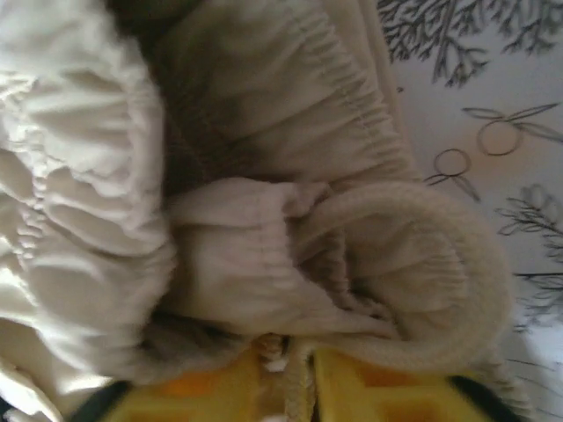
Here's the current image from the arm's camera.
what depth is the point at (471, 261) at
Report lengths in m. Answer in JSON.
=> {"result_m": 0.06}
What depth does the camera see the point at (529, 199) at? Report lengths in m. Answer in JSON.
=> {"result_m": 0.06}
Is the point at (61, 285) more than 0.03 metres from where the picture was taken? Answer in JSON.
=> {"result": true}
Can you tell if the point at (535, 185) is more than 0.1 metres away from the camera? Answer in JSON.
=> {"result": false}
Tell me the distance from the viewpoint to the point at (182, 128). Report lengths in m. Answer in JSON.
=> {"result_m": 0.08}
